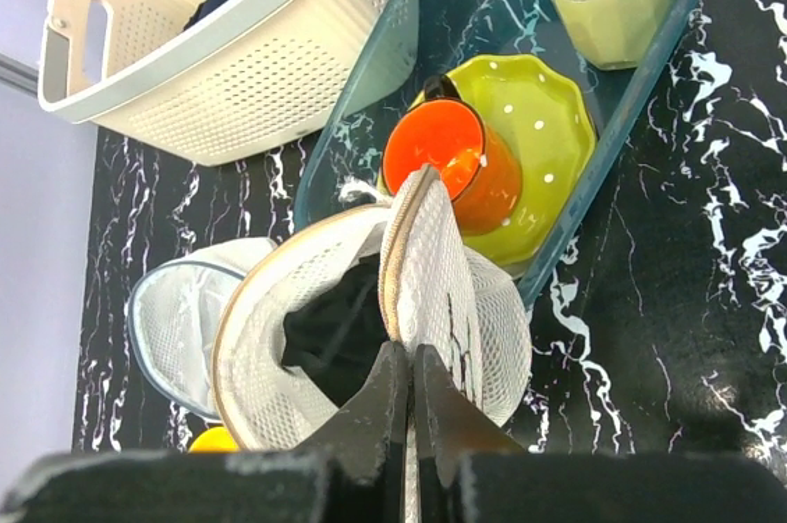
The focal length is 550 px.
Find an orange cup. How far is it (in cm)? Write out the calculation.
Location: (443, 134)
Edges: (400, 122), (516, 202)
Apparent span = √((516 − 400)² + (202 − 122)²) = 141 px
Real span ≈ 11.1 cm
Distance from the camera = focal length × real span ÷ apparent span = 550 × 11.1 ÷ 141 = 43.3 cm
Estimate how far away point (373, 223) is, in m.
0.176
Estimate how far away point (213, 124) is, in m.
0.573
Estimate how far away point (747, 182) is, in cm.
38.5
